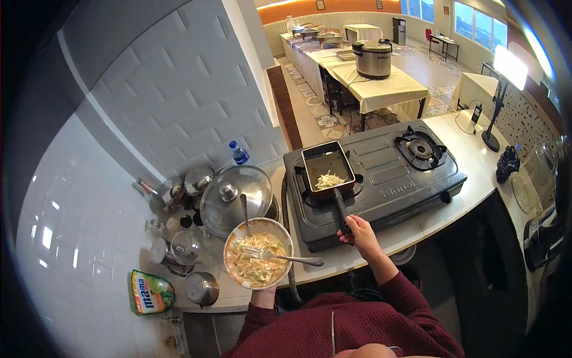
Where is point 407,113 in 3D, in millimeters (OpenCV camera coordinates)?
(1526, -908, 1882)

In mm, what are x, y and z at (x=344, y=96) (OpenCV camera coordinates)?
(774, -1212, 2251)

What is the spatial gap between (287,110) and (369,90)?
31.21 inches

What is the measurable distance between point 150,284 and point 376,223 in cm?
95.0

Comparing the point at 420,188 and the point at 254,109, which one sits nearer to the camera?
the point at 420,188

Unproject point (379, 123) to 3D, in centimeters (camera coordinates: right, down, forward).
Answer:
(118.1, -78.5, 210.1)

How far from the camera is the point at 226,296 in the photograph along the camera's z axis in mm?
591

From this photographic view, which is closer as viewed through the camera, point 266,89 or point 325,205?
point 325,205

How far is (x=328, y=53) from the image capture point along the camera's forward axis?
6.789ft

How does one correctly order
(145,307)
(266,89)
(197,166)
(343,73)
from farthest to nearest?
(343,73)
(266,89)
(197,166)
(145,307)

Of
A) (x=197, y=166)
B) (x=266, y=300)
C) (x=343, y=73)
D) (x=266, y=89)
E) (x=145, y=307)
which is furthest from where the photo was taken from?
(x=343, y=73)

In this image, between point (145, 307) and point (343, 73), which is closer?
point (145, 307)

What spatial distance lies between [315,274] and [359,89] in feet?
5.208

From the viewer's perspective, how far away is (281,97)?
4.839 feet

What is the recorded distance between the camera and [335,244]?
1.881 feet

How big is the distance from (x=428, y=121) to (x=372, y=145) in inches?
18.89

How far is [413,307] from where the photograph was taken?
26.9 cm

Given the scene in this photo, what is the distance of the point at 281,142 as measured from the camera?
83.5 centimetres

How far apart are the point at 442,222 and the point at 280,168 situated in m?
0.764

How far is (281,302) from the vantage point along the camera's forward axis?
0.582m

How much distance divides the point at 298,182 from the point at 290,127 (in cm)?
122.1

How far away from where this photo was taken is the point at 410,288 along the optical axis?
300 millimetres

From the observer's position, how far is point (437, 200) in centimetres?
52.3
